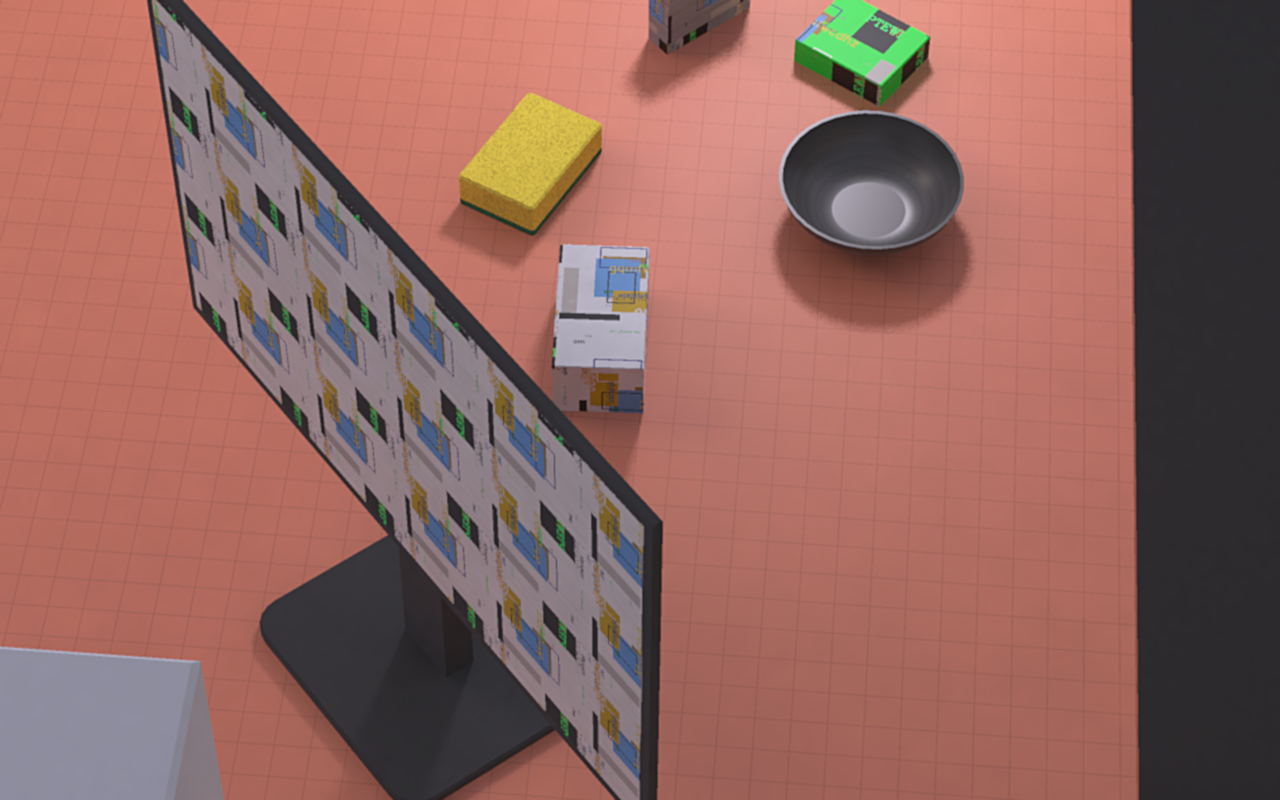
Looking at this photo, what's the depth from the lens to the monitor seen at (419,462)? ~2.35 m
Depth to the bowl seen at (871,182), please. ~2.89 m
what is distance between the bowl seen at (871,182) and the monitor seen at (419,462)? ~0.68 m
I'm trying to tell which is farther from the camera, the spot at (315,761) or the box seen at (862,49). the box seen at (862,49)
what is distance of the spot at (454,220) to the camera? ~2.87 m
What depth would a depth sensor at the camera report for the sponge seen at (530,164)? ~2.86 m
